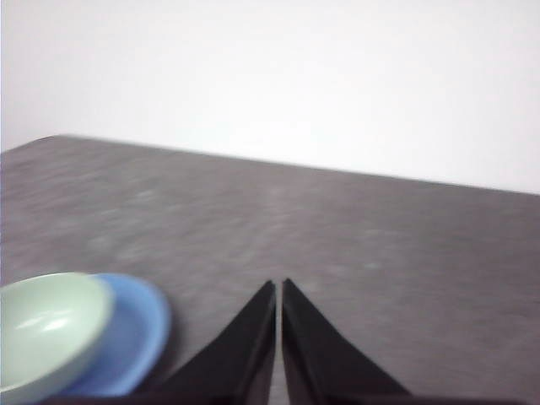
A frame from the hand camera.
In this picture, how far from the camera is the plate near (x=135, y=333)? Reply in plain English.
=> 401 mm or so.
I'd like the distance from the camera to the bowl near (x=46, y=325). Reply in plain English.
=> Roughly 392 mm.
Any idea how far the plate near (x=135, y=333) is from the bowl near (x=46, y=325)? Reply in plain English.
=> Looks like 89 mm.
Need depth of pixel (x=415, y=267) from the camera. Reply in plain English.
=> Close to 495 mm.
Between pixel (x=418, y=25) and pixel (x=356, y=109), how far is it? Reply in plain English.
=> Somewhere around 163 mm.
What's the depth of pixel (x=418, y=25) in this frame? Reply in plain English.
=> Maybe 610 mm.
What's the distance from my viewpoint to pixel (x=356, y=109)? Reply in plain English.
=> It's 699 mm away.
